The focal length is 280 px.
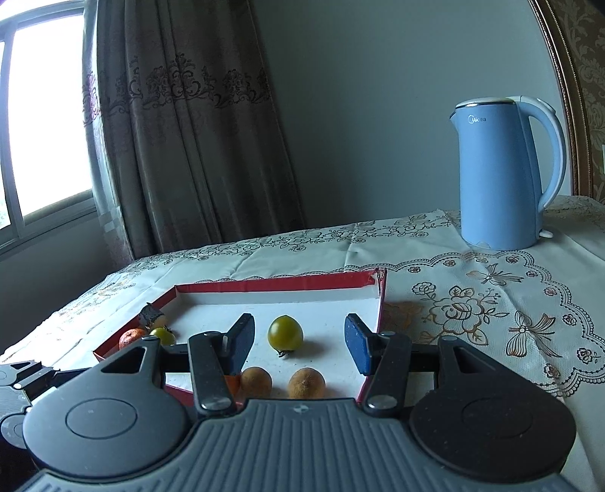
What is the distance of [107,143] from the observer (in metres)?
0.723

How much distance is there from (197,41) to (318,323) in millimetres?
1237

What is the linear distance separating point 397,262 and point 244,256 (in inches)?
12.67

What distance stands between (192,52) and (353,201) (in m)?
0.965

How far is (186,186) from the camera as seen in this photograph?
957 mm

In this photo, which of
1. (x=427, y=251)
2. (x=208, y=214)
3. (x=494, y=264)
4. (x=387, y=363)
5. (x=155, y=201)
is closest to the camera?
(x=387, y=363)

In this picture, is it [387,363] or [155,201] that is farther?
[155,201]

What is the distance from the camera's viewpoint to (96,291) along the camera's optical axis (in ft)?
2.004

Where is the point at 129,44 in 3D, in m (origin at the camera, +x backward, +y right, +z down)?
(-0.664, -0.613, -0.744)

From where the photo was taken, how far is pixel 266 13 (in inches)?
42.08

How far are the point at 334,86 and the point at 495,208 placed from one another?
3.270 ft

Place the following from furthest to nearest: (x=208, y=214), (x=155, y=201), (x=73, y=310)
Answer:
(x=208, y=214)
(x=155, y=201)
(x=73, y=310)

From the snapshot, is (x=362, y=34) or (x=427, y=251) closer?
(x=427, y=251)

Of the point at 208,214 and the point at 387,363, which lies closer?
the point at 387,363

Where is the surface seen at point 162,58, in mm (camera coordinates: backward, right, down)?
(-808, -534, -750)

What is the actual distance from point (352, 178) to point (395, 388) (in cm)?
121.3

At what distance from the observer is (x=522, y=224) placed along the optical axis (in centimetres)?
32.7

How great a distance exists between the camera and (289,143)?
4.339 ft

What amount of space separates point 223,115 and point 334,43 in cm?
59.2

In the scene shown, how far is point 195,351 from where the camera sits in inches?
3.15

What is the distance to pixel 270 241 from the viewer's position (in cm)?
65.1

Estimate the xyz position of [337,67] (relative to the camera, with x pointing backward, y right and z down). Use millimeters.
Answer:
(-1034, 158, -804)

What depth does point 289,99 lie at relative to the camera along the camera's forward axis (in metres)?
1.224
